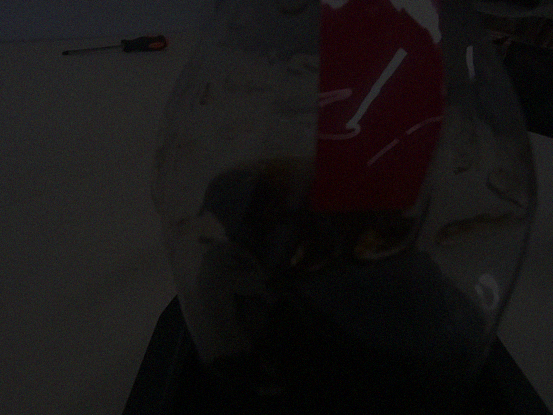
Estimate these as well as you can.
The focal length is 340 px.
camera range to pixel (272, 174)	0.125 m.
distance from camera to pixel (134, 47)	0.572 m.
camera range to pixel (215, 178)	0.193 m.
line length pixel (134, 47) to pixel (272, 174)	0.573 m.
